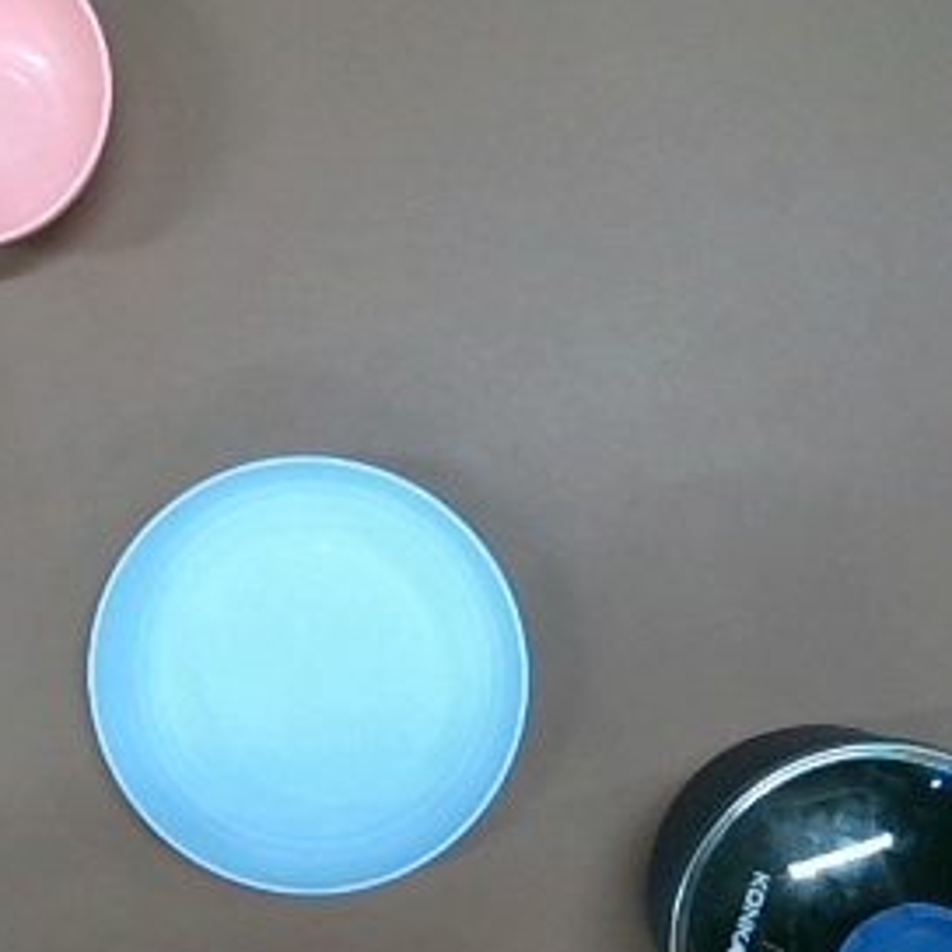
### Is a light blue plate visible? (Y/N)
Y

